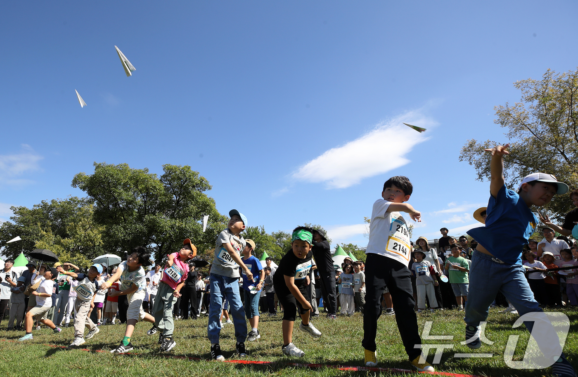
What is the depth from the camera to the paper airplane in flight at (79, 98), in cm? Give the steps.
Edges: (75, 89), (84, 105)
True span across the view ≈ 37.2 cm
Span in the image = √((84 − 75)² + (105 − 89)²) = 18 px
Focal length ≈ 320 px
Depth = focal length × true span / span in the image = 320 × 37.2 / 18 = 661.3 cm
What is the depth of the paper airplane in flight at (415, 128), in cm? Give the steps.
Edges: (402, 122), (426, 129)
True span across the view ≈ 28.9 cm
Span in the image = √((426 − 402)² + (129 − 122)²) = 25 px
Depth = focal length × true span / span in the image = 320 × 28.9 / 25 = 369.9 cm
